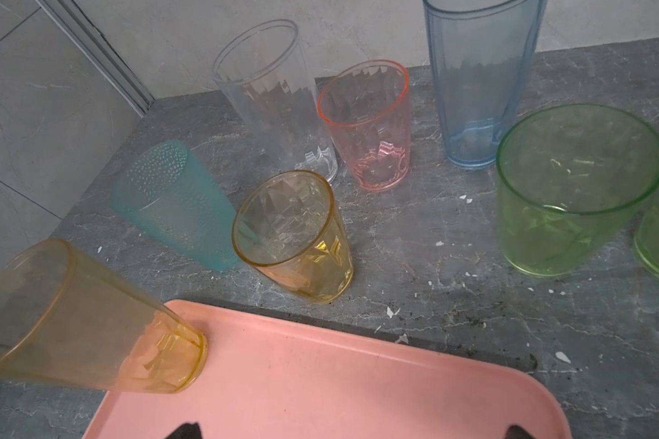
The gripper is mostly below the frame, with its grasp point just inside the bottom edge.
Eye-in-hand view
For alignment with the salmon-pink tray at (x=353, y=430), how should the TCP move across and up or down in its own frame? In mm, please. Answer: right by 4 and down by 118
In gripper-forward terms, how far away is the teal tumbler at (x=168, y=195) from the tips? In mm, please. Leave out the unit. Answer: 185
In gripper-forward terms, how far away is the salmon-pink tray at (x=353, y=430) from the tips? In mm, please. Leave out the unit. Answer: 88
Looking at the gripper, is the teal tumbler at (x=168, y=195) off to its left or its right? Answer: left
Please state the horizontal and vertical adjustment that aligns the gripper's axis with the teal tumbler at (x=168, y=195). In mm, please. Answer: left by 145 and up by 22
